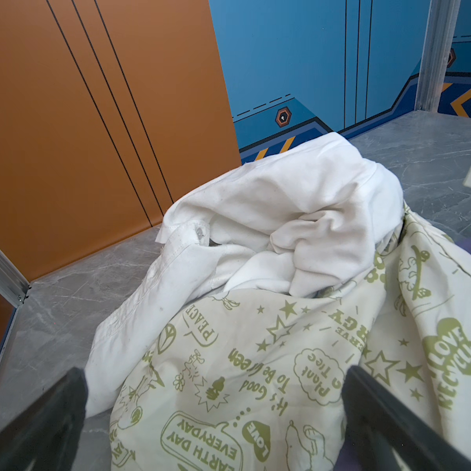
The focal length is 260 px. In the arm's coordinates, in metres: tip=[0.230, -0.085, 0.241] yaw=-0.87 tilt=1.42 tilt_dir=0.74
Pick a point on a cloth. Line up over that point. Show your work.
Cloth: at (230, 399)
Spot straight below the gripper: below the picture
Error right in the picture ≈ -0.026 m
Error up in the picture ≈ 0.064 m
Picture right, in the arm's axes = (cos(yaw), sin(yaw)) = (cos(-0.87), sin(-0.87)) = (0.645, -0.764)
Picture up, in the arm's axes = (-sin(yaw), cos(yaw)) = (0.764, 0.645)
Move = error right × picture right + error up × picture up = -0.026 × (0.645, -0.764) + 0.064 × (0.764, 0.645) = (0.032, 0.061) m
Target = tip + move = (0.230, -0.085) + (0.032, 0.061) = (0.262, -0.024) m
Length of the move = √(0.032² + 0.061²) = 0.069 m
Lined up before the move (within 0.02 m)? 0.069 ≥ 0.02, so no
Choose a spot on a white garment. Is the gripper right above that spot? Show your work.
White garment: at (274, 221)
Spot straight below the gripper: below the picture
Error right in the picture ≈ 0.046 m
Error up in the picture ≈ 0.183 m
Picture right, in the arm's axes = (cos(yaw), sin(yaw)) = (cos(-0.87), sin(-0.87)) = (0.645, -0.764)
Picture up, in the arm's axes = (-sin(yaw), cos(yaw)) = (0.764, 0.645)
Move = error right × picture right + error up × picture up = 0.046 × (0.645, -0.764) + 0.183 × (0.764, 0.645) = (0.169, 0.083) m
Target = tip + move = (0.230, -0.085) + (0.169, 0.083) = (0.399, -0.002) m
Length of the move = √(0.169² + 0.083²) = 0.188 m
Lined up (within 0.02 m)? 0.188 ≥ 0.02, so no
